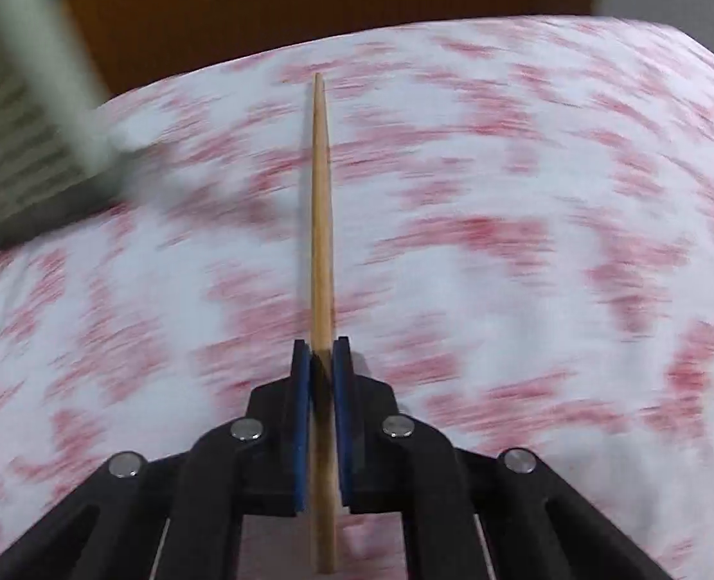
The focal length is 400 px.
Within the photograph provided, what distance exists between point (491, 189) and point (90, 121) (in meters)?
0.21

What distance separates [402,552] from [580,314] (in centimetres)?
10.2

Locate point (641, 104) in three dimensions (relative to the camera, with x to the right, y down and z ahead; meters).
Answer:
(0.207, -0.124, 0.204)

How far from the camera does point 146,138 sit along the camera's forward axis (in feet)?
0.75

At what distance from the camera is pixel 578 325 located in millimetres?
129

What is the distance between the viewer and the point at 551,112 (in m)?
0.20

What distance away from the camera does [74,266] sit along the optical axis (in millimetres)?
170

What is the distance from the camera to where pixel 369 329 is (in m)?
0.14

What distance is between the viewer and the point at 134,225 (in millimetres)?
181

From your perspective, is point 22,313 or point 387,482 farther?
point 22,313

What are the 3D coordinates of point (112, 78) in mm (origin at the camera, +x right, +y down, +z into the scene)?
(-840, -725, 1032)

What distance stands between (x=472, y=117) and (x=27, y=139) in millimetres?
244

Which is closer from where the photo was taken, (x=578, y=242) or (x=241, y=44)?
(x=578, y=242)

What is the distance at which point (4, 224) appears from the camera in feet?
0.57

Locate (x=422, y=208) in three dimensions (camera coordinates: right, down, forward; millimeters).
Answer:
(29, -35, 167)

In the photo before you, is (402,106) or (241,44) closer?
(402,106)

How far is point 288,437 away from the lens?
7.4 cm

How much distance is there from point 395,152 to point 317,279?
0.09 metres

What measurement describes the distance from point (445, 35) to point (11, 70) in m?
0.30

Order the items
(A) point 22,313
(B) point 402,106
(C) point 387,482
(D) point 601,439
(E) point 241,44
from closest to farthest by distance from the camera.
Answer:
1. (C) point 387,482
2. (D) point 601,439
3. (A) point 22,313
4. (B) point 402,106
5. (E) point 241,44

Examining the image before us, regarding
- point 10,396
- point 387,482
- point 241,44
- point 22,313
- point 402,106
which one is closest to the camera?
point 387,482

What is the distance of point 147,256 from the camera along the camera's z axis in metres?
0.17

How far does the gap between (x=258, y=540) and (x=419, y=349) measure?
3.25 inches
